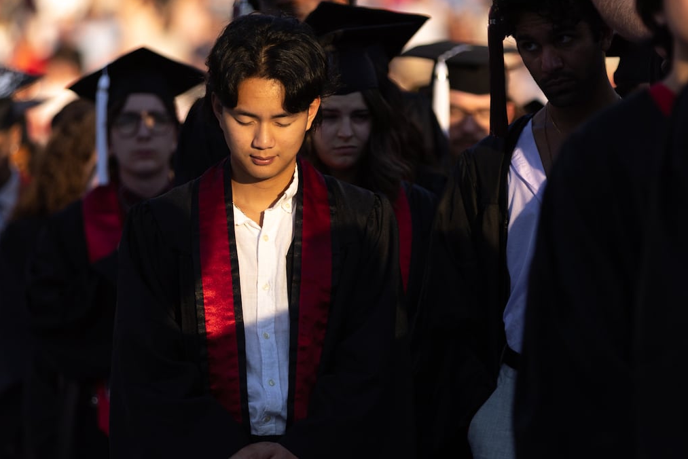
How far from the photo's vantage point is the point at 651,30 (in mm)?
4779

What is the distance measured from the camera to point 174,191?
6.66 meters

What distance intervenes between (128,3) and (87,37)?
0.53m

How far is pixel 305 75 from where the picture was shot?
647 cm

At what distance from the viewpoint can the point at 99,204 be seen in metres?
9.65

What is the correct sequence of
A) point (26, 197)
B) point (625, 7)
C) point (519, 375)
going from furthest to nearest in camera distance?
point (26, 197)
point (625, 7)
point (519, 375)

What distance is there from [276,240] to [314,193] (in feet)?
0.64

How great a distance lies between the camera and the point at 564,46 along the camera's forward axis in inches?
258

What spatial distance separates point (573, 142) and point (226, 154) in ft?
13.4

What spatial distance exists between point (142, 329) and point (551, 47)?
3.71 feet

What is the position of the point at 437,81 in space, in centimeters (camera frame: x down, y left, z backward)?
(-55, -34, -1062)

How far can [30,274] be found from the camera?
9.70m

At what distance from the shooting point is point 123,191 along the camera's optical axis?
9.80 metres

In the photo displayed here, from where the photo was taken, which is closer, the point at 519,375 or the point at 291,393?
the point at 519,375

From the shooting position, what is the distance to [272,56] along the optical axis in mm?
6469

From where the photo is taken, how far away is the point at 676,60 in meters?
4.59

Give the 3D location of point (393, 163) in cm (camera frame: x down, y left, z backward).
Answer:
(-19, -14, -832)

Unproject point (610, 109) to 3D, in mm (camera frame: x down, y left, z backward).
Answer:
(-190, -423, -4578)

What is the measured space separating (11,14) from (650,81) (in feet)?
71.0

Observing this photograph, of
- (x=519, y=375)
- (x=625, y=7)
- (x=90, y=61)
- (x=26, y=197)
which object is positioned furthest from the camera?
(x=90, y=61)

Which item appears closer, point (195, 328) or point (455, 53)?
point (195, 328)

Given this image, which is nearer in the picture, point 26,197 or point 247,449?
point 247,449

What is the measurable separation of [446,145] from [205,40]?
14759 millimetres
